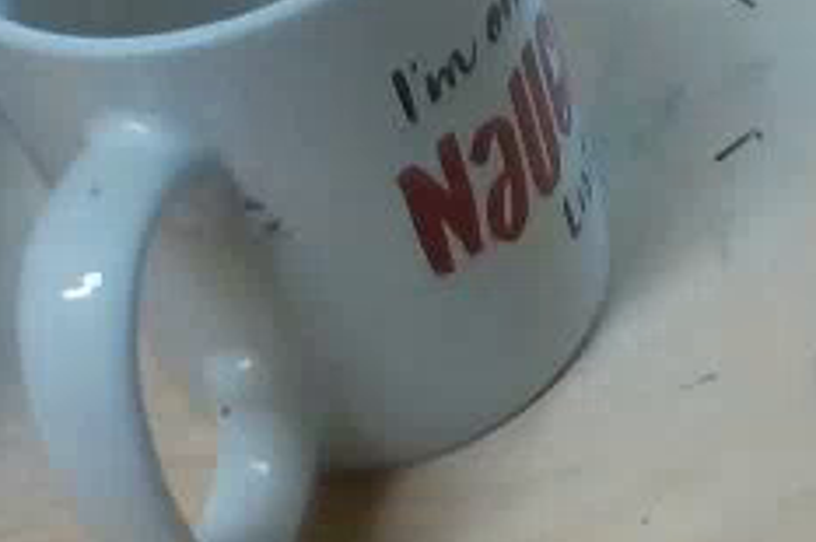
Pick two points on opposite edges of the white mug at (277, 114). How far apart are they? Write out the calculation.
Real size ≈ 7.8 cm
Edge pixels: (42, 175), (557, 42)
Size in the image = √((557 - 42)² + (175 - 42)²) = 532 px
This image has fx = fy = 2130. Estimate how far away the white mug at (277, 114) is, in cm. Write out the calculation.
Distance from the camera = focal length · real size / size in the image = 2130 · 7.8 / 532 = 31.2 cm
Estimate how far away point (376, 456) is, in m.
0.348
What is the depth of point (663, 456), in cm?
34.3
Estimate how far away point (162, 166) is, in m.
0.284
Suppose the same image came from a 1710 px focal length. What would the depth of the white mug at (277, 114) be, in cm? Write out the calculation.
Distance from the camera = focal length · real size / size in the image = 1710 · 7.8 / 532 = 25.1 cm
